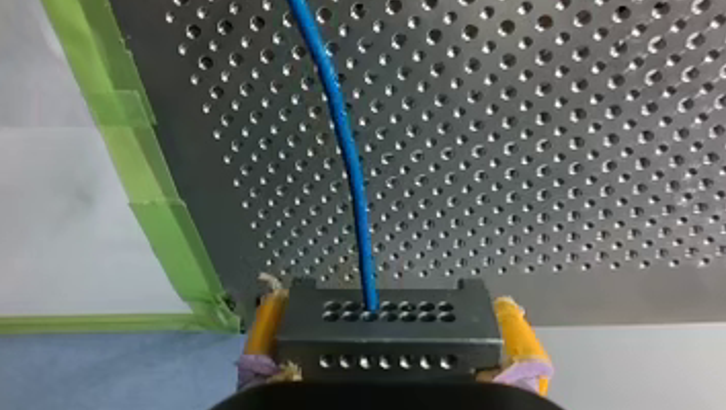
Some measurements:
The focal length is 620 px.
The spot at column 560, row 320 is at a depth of 49.0 cm.
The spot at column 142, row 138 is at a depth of 42.7 cm.
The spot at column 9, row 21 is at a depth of 38.8 cm.
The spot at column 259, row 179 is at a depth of 43.7 cm.
